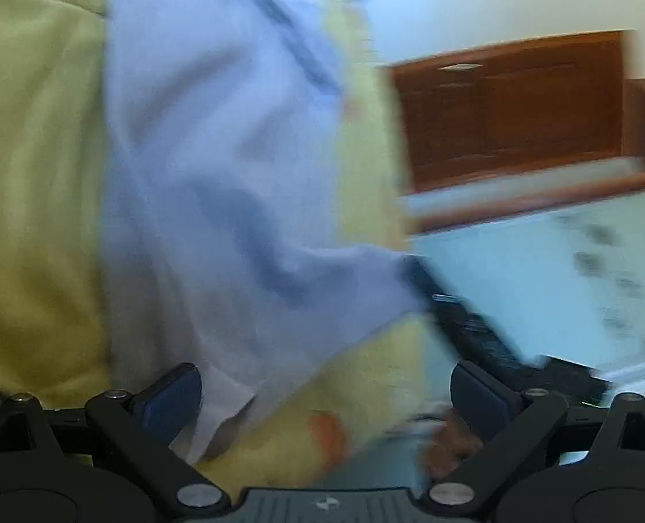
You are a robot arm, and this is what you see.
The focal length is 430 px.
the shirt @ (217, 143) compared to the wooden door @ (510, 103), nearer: The shirt.
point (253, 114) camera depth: 24.2 centimetres.
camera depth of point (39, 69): 10.4 centimetres.
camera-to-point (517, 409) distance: 9.9 centimetres.
